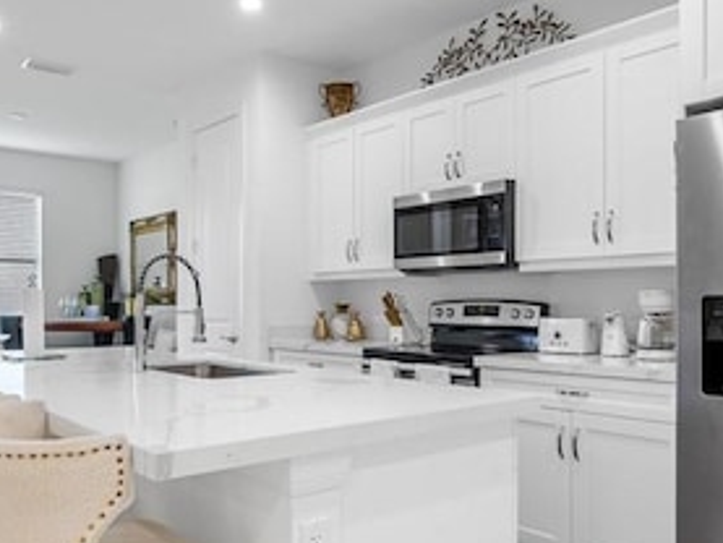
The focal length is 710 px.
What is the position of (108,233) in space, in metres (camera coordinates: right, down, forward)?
(-3.05, -0.43, 8.29)

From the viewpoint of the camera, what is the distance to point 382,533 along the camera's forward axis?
1.54m

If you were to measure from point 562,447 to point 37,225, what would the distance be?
21.7ft

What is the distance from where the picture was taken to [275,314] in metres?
4.71

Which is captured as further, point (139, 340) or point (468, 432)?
point (139, 340)

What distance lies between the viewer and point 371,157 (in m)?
4.45

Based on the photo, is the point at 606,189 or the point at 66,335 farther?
the point at 66,335

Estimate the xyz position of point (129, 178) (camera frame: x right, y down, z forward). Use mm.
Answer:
(-2740, -1063, 8158)

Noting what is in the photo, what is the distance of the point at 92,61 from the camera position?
15.7 feet

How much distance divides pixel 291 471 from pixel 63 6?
137 inches

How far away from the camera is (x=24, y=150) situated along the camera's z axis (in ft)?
24.7

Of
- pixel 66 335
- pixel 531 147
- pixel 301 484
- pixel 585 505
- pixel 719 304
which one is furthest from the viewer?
pixel 66 335

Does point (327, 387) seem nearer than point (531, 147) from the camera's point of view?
Yes

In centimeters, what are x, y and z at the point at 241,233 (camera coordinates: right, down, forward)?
(-84, -25, 483)

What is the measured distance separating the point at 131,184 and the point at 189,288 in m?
2.67

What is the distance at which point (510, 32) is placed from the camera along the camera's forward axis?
4.04m

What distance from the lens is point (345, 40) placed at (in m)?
4.52

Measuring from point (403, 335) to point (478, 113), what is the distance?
145cm

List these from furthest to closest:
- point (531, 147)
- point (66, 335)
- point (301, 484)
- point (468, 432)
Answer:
1. point (66, 335)
2. point (531, 147)
3. point (468, 432)
4. point (301, 484)

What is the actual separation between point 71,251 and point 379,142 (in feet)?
16.4

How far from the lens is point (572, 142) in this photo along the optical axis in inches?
135

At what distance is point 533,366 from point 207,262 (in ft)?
9.38

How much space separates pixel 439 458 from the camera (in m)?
1.67
